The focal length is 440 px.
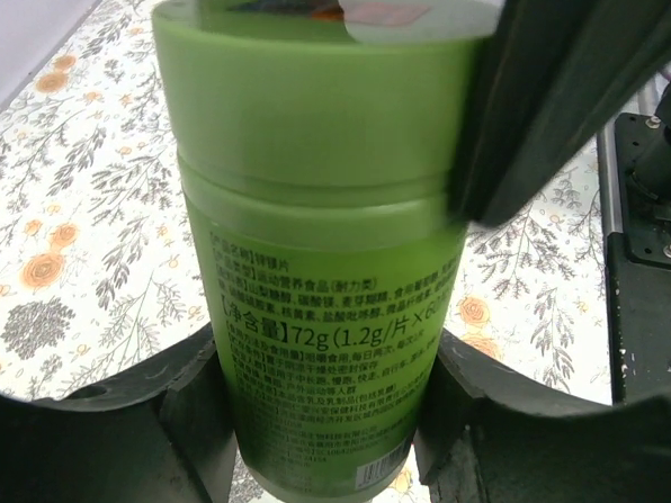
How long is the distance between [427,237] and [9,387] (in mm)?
429

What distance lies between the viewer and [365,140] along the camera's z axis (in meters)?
0.051

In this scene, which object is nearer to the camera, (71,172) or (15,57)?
(71,172)

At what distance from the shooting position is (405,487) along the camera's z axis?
1.044ft

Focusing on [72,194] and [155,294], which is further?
[72,194]

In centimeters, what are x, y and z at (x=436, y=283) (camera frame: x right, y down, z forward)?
(1.7, 0.5, 7.3)

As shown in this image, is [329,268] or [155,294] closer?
[329,268]

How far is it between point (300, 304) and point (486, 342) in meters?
0.344

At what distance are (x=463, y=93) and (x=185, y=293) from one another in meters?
0.388

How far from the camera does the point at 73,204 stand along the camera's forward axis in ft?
1.511

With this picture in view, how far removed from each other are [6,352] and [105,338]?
0.086 metres

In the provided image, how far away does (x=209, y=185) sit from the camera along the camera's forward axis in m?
0.061

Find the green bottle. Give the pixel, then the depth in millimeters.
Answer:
[320, 267], 62 millimeters

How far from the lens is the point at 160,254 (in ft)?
1.398

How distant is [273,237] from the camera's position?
6.0 cm

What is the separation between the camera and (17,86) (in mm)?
566

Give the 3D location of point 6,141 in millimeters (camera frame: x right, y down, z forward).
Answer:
(-389, -130, 512)

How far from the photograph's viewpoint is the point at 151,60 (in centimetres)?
58.6
